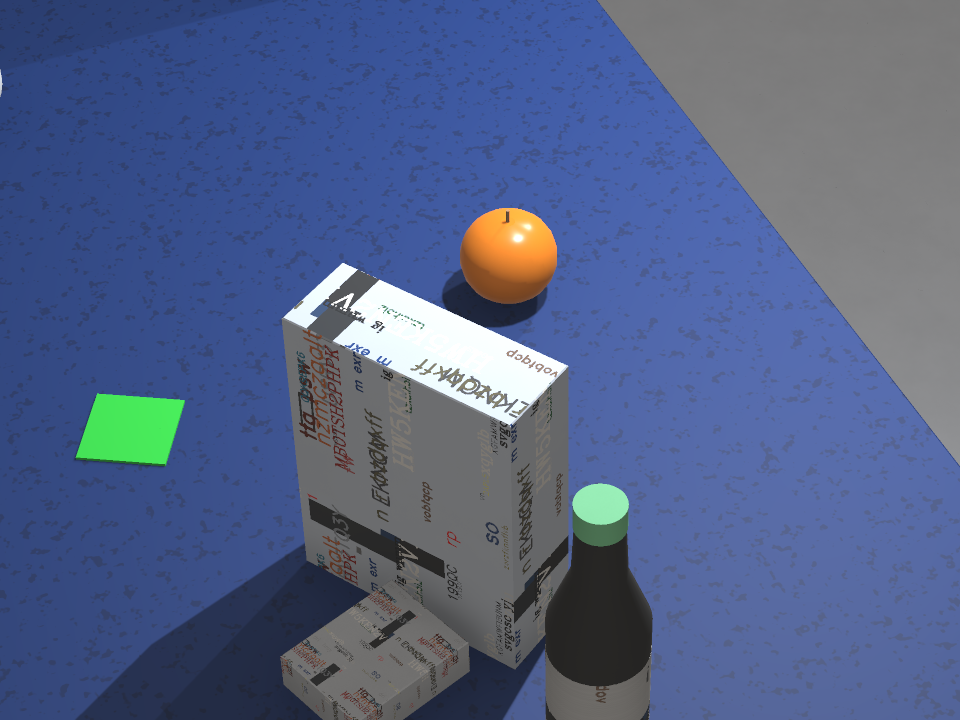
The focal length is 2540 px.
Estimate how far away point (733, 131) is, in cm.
315.6
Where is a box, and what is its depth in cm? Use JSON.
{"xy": [430, 458], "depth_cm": 148.4}
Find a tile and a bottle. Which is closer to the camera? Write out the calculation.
Tile: pixel (130, 430), depth ≈ 172.3 cm
Bottle: pixel (598, 620), depth ≈ 138.3 cm
Compare the depths: 138.3 < 172.3
Closer: bottle
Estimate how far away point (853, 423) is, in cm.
171.5
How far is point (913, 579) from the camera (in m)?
1.613
